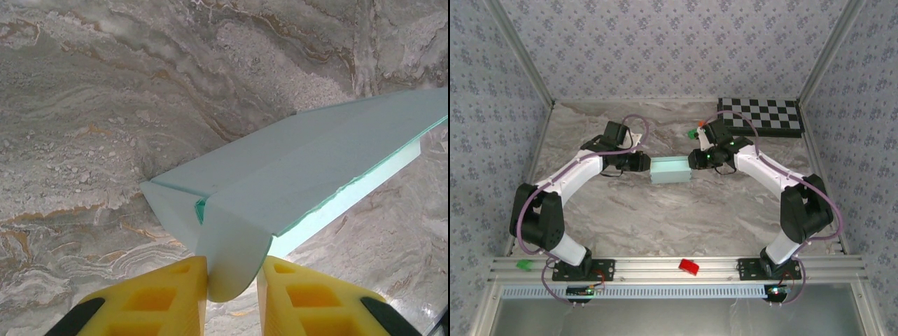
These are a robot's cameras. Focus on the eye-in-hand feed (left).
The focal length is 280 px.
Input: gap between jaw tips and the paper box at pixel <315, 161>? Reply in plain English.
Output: I'd put it at 5.1 centimeters.
